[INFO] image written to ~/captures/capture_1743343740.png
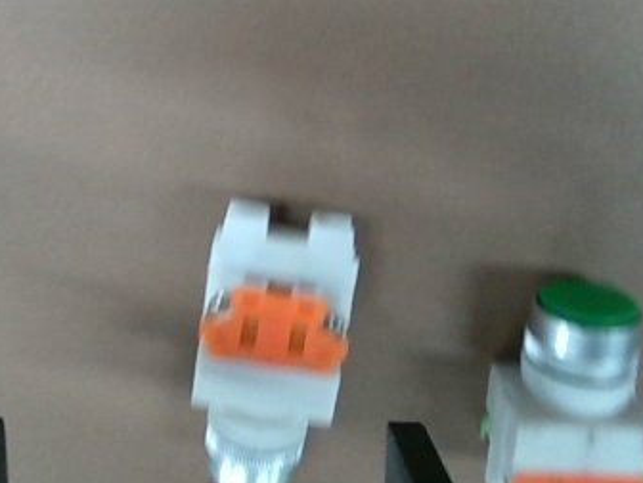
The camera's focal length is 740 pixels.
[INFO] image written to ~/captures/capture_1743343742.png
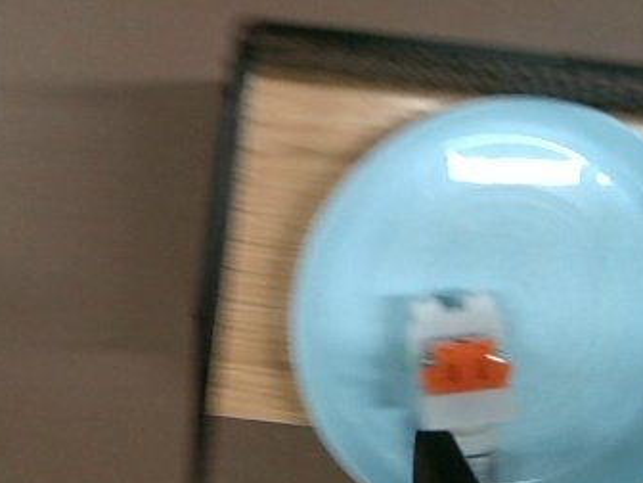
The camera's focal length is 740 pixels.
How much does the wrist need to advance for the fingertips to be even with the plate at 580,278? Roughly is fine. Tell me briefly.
Roughly 6 inches ahead of the tips.
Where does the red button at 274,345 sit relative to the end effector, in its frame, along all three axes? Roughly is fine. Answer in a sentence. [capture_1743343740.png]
The move is 1 inch to the right, 1 inch up and 1 inch forward.
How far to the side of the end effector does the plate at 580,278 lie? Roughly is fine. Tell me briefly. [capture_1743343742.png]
Maybe 6 inches to the right.
